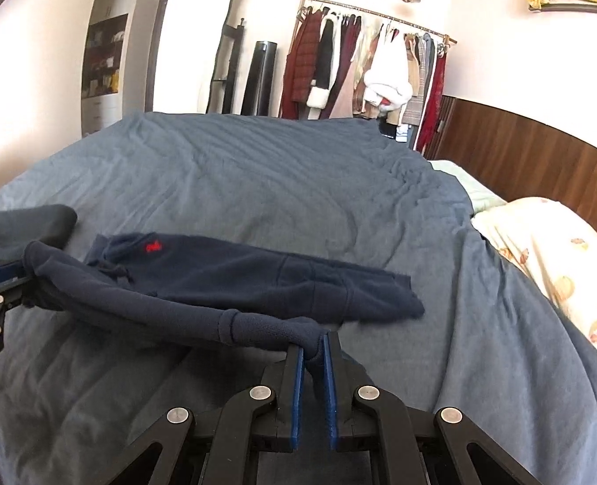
<question>depth of pixel (494,306)</question>
<answer>~36.4 centimeters.</answer>
<question>Guess how far pixel (191,195) is from the lens.</question>
<answer>~54.2 centimeters.</answer>
<question>Camera distance of the bed @ (266,183)?</question>
<answer>~64.8 centimeters.</answer>
<question>how far the navy pants @ (230,280) from the bed @ (266,183)</question>
<answer>~37.4 centimeters.</answer>
<question>From pixel (386,201), how far is pixel (191,195)?</question>
<answer>~46.0 centimeters.</answer>
<question>Please estimate how far pixel (328,75) lies from pixel (173,169).</question>
<answer>~106.1 centimeters.</answer>
<question>Which is the closer of the two, pixel (328,75) or the navy pants @ (230,280)?</question>
<answer>The navy pants @ (230,280).</answer>
<question>Pixel (173,169) and pixel (514,101): which of them is farther from the lens?</question>
<answer>Pixel (514,101).</answer>
